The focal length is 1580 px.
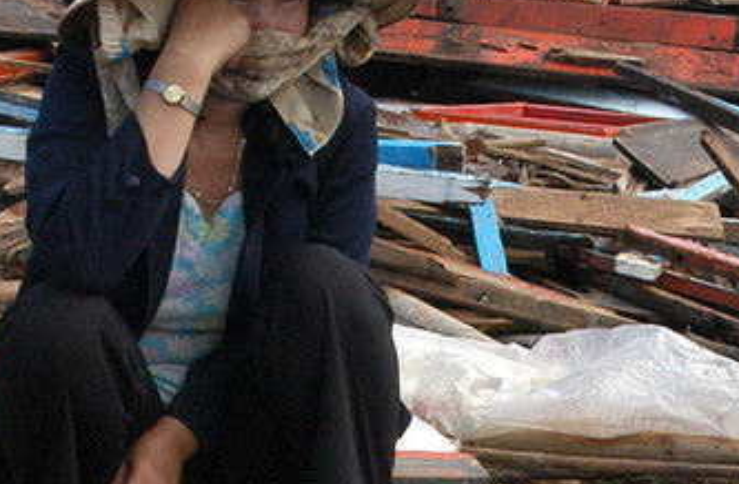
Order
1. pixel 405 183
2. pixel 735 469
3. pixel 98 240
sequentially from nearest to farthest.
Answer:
pixel 98 240 → pixel 735 469 → pixel 405 183

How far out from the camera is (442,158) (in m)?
5.60

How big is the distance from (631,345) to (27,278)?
1.66 m

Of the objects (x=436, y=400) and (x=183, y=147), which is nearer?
(x=183, y=147)

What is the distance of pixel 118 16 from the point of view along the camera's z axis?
2.66 m

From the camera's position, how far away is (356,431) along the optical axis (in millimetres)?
2635

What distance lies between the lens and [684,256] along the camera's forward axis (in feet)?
16.6

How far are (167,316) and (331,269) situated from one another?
369 millimetres

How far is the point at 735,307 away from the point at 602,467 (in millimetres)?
1505

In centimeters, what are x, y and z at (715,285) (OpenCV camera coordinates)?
(111, 14, 502)

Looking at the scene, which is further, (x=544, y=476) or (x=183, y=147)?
(x=544, y=476)

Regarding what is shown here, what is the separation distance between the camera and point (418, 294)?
16.1ft

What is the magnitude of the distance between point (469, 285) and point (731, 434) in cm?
132

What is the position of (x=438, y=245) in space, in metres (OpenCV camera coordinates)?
(0.23, 0.01, 5.20)

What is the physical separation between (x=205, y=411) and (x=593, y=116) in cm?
509

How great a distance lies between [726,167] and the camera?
6.33m

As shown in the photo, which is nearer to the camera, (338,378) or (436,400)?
(338,378)

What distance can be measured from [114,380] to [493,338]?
7.69 ft

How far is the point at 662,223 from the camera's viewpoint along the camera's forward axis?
5.35 m

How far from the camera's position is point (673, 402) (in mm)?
3674

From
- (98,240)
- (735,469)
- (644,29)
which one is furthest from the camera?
(644,29)

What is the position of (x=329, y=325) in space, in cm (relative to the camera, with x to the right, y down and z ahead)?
(-6, 14, 260)

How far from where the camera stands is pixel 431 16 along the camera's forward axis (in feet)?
27.7
